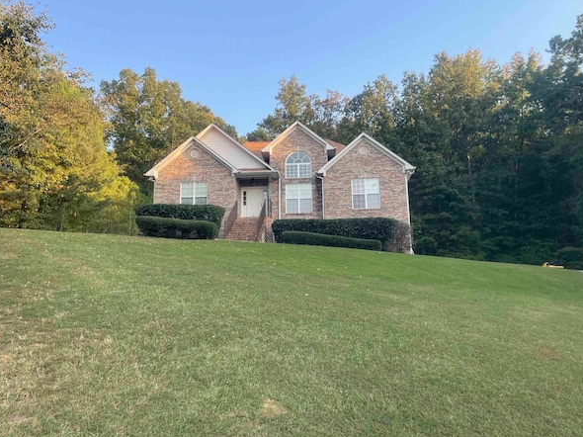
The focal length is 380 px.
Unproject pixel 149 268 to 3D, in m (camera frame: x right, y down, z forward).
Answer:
(-3.28, 1.15, 8.70)

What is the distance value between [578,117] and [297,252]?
2790cm

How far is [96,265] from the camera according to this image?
8.23 meters

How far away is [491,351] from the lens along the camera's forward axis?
529 centimetres

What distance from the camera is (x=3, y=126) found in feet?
30.6

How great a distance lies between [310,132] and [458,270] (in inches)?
507

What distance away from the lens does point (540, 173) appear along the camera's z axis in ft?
106

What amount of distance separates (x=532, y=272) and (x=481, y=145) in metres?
24.7

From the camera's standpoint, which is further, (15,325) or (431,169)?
(431,169)

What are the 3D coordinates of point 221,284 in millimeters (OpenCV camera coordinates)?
(-1448, 1365, 7813)

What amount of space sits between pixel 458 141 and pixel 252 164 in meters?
23.5

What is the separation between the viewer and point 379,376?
4151 mm

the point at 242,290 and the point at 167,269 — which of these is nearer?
the point at 242,290

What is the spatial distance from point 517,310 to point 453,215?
85.1 feet

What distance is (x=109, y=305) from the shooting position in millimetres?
5601

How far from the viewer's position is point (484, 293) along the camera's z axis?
10248 millimetres

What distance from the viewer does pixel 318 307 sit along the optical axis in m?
6.74

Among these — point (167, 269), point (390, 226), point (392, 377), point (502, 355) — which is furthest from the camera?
point (390, 226)

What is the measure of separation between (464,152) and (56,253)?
1430 inches

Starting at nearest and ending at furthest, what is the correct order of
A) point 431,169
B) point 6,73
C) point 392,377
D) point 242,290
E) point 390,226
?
point 392,377
point 242,290
point 6,73
point 390,226
point 431,169

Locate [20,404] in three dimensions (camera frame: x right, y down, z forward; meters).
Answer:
(-2.20, 1.51, 3.05)

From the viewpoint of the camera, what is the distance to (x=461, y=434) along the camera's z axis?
3179 millimetres
